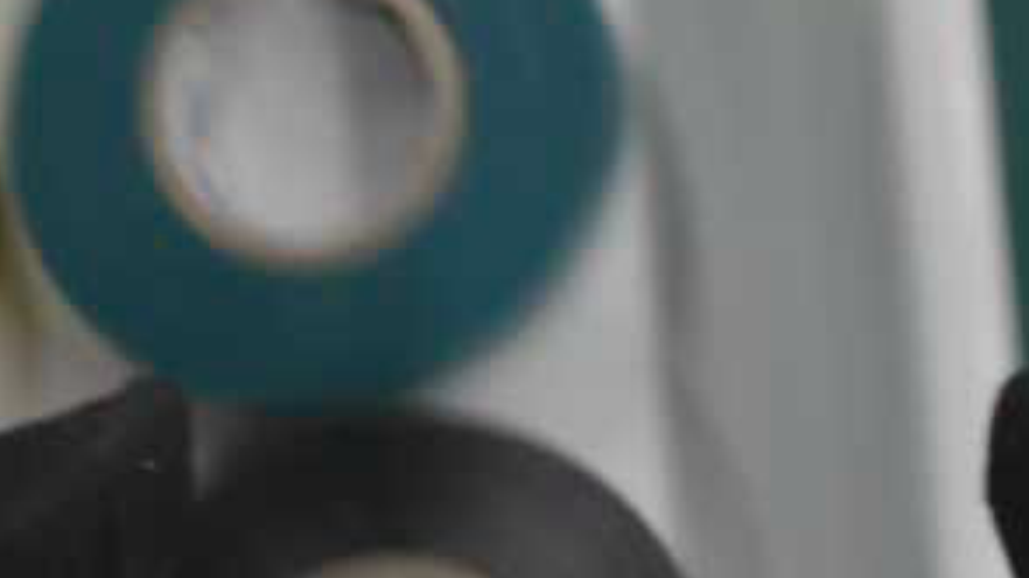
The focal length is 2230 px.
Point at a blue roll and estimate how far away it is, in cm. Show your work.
Location: (239, 324)
Endpoints: (15, 112), (617, 112)
Size in the image = 617 − 15 = 602 px
Actual size ≈ 7.1 cm
Depth = focal length × actual size ÷ size in the image = 2230 × 7.1 ÷ 602 = 26.3 cm
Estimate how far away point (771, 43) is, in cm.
26.2
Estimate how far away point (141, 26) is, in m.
0.261
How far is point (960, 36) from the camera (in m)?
0.224
